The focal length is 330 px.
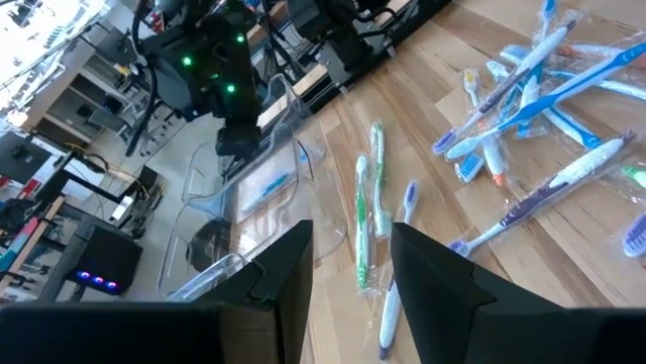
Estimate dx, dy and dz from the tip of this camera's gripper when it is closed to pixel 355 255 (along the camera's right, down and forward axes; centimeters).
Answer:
(2.6, 6.3, 27.4)

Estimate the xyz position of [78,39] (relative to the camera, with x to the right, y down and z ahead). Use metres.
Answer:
(-3.675, -2.151, 4.805)

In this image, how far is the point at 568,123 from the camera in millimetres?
295

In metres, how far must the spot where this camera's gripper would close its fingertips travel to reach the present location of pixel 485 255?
0.225

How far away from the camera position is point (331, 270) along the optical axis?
39.5 centimetres

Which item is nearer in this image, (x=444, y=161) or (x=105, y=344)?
(x=105, y=344)

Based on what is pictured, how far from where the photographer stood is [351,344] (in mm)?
323

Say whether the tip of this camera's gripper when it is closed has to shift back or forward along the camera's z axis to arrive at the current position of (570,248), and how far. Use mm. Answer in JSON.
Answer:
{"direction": "forward", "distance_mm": 138}

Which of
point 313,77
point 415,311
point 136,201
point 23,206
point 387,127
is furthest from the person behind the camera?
point 136,201

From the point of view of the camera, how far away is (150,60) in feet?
1.117

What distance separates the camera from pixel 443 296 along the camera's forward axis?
6.9 cm

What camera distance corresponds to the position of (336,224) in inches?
17.03

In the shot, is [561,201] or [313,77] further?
[313,77]

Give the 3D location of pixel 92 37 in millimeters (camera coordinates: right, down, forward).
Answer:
(-3518, -2215, 4879)

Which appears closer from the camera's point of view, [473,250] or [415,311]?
[415,311]

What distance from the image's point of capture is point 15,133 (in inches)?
131.38

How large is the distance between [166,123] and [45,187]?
243.7 cm

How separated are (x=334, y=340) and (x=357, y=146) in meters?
0.275

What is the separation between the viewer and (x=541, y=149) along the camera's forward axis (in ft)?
1.002

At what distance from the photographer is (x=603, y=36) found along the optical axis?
32.7 cm

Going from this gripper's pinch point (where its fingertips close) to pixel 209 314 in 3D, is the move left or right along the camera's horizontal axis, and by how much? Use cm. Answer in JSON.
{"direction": "left", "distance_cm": 2.2}

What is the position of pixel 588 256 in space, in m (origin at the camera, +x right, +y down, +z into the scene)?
(0.194, 0.053, 0.238)

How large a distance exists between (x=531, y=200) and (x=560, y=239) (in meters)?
0.039

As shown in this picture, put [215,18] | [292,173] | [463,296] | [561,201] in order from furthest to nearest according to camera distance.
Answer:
[292,173] > [215,18] > [561,201] > [463,296]

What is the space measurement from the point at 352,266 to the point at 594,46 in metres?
0.334

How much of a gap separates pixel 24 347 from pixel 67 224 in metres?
4.346

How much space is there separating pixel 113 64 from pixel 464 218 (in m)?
6.222
